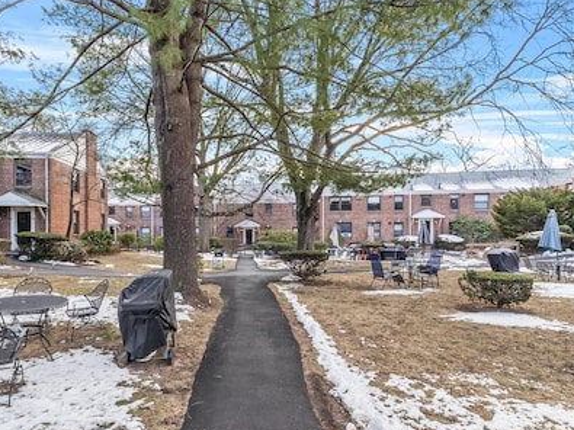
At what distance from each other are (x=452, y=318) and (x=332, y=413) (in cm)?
549

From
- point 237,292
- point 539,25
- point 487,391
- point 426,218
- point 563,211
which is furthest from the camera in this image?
point 426,218

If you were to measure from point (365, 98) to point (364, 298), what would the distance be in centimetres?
583

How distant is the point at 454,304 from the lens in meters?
10.7

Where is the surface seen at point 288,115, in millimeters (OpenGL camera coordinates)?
(-11, 2062, -8488)

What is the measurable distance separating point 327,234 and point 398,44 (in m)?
35.6

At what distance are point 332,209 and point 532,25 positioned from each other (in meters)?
38.1

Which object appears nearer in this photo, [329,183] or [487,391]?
[487,391]

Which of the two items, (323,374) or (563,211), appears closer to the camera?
(323,374)

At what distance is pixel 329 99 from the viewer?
8.65 m

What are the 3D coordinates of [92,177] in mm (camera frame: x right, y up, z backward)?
(-14616, 2717, -28519)

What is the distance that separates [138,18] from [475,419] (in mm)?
5888

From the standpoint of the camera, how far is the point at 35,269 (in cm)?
1558

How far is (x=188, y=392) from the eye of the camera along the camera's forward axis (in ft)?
15.1

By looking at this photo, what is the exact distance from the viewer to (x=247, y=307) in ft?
32.4

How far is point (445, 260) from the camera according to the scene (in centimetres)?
2469

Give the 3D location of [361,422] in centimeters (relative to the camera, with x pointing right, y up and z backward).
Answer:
(74, -211, -399)

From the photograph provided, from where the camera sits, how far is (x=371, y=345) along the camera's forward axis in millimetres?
6730

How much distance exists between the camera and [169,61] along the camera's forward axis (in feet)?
18.4

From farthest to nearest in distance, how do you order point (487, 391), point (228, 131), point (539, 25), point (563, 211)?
point (563, 211)
point (228, 131)
point (539, 25)
point (487, 391)

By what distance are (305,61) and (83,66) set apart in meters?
7.19

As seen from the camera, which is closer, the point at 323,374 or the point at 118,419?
the point at 118,419

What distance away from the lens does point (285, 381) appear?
5113 mm
